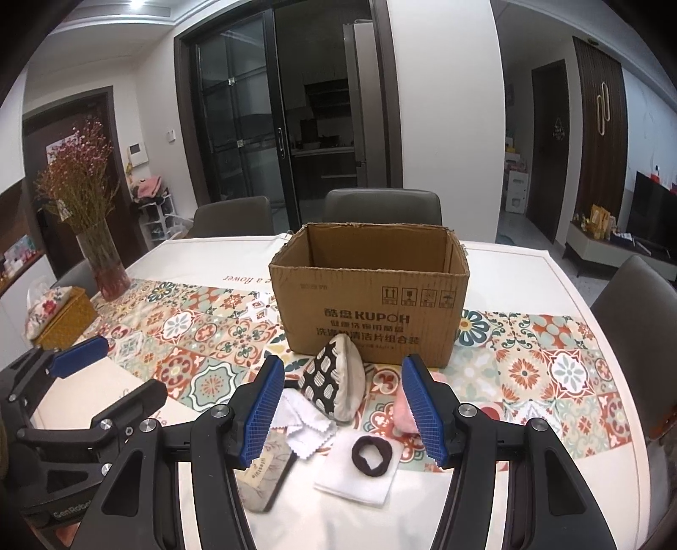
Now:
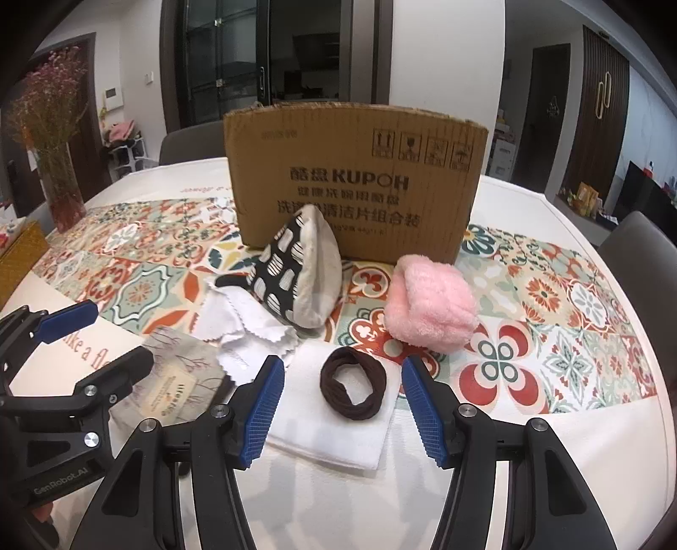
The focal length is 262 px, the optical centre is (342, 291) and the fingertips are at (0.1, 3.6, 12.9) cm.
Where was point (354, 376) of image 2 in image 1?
[372, 452]
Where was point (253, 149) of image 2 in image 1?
[294, 294]
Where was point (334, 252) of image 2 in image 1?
[359, 366]
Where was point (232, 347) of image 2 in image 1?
[295, 434]
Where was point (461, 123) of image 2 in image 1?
[446, 276]
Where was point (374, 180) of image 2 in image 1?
[385, 318]
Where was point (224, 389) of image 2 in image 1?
[292, 460]
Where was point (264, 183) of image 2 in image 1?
[305, 316]
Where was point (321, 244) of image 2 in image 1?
[350, 361]
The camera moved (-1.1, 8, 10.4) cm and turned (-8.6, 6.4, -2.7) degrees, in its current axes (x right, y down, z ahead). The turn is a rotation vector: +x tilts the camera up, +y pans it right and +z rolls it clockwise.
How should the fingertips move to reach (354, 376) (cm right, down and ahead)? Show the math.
Match in image 1: (372, 452)
Lens distortion: too large to triangulate
Depth: about 17.1 cm
Right of the camera: about 0.8 cm
Down from the camera: about 5.8 cm
From the fingertips = (right, down, depth) - fingertips = (0.8, 5.8, 17.1) - (0.1, 3.6, 12.9) = (0.7, 2.2, 4.2) cm
Is that point where the fingertips would close? no
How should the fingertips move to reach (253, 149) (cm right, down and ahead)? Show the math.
Match in image 1: (294, 294)
Lens distortion: too large to triangulate
Depth: about 19.9 cm
Right of the camera: about -8.0 cm
Down from the camera: about -12.6 cm
From the fingertips = (right, down, depth) - fingertips = (-8.0, -12.6, 19.9) - (0.1, 3.6, 12.9) = (-8.1, -16.2, 7.0) cm
Is that point where the fingertips would close? no
